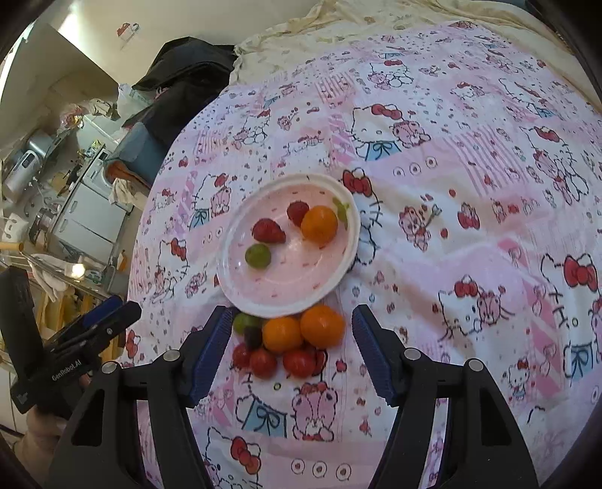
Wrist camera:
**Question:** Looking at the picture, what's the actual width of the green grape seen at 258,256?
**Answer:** It measures about 3.5 centimetres.

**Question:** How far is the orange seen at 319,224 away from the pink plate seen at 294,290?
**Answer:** 8.1 centimetres

